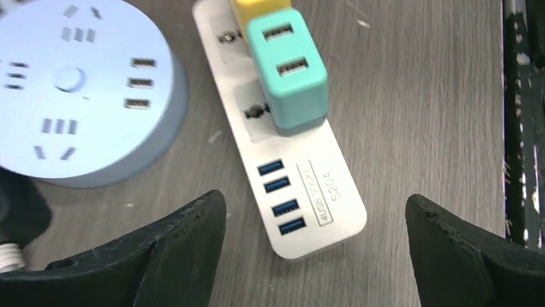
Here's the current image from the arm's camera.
**Moving the teal plug at (293, 74) only sideways to close the gap with the round blue socket hub at (78, 80), does it go left or right?
Options: right | left**
left

**Which side of the photo, top or bottom, should a crop start from so that the teal plug at (293, 74) disappears before the power strip at (302, 184)?
Options: bottom | top**
top

**Suppose you trimmed away the left half of the picture. Would most of the round blue socket hub at (78, 80) remain?
Options: yes | no**
no

**A scan reads the image's pixels row by row starting from the top. Which does it reach first, the teal plug at (293, 74) or the power strip at (302, 184)?
Options: the teal plug | the power strip**
the teal plug

